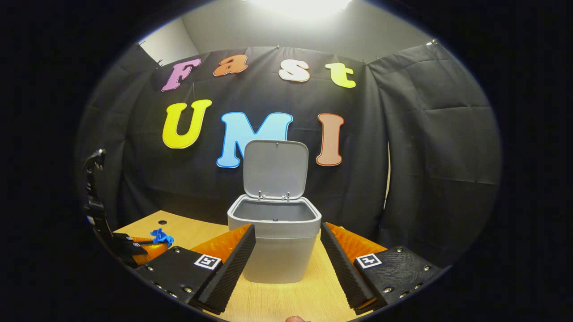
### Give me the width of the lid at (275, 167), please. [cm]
19.5 cm

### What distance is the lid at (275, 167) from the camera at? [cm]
42.7 cm

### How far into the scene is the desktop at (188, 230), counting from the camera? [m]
0.505 m

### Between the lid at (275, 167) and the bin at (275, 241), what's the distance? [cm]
24.3 cm

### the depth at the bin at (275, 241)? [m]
0.258 m

